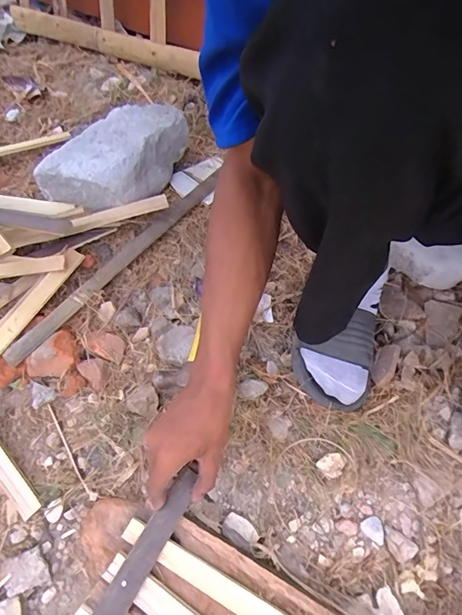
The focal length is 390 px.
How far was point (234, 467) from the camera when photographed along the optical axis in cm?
48.6

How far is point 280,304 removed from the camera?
23.86 inches

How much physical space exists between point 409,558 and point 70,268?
22.69 inches

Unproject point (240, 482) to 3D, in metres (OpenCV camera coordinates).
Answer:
(0.012, 0.212, 0.476)

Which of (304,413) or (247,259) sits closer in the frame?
(247,259)

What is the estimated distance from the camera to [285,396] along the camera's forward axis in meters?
0.53

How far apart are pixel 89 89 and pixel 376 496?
3.264ft

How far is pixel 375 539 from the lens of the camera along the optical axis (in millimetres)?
441

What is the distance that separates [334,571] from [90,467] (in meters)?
0.31

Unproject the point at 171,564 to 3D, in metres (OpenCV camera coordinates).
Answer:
(-0.061, 0.261, 0.399)

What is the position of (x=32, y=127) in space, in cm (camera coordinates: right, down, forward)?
(-43.0, -39.0, 84.8)

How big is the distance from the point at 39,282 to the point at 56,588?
389 millimetres

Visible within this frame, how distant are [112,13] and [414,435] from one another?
3.623 feet

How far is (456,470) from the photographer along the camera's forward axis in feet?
1.57

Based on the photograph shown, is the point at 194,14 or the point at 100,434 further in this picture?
the point at 194,14

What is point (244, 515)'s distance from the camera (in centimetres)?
46.6

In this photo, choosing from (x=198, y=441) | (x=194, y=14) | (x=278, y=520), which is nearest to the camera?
(x=198, y=441)

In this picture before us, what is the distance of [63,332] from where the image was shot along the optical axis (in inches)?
22.04

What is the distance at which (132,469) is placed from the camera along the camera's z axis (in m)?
0.49

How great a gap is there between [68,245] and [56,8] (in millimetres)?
824

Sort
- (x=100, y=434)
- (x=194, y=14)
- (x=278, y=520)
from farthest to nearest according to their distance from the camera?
(x=194, y=14), (x=100, y=434), (x=278, y=520)

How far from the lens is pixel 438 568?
0.42 metres
